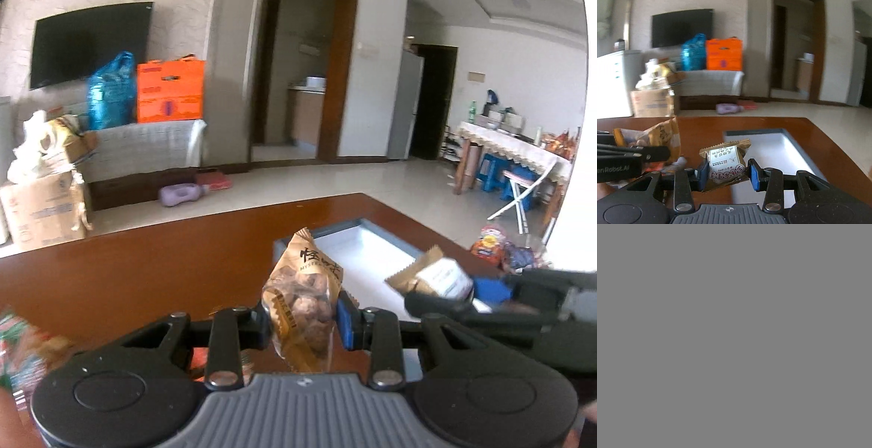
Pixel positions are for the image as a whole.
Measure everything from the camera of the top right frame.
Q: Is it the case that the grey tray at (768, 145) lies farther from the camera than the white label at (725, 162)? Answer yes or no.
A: Yes.
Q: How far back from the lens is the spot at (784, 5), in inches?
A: 114.5 in.
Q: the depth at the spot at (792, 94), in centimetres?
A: 305.2 cm.
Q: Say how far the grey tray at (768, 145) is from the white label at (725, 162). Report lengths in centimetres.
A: 31.2 cm.
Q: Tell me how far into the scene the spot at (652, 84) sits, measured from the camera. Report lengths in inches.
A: 57.0 in.
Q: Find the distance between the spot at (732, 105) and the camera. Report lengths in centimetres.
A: 188.4 cm.
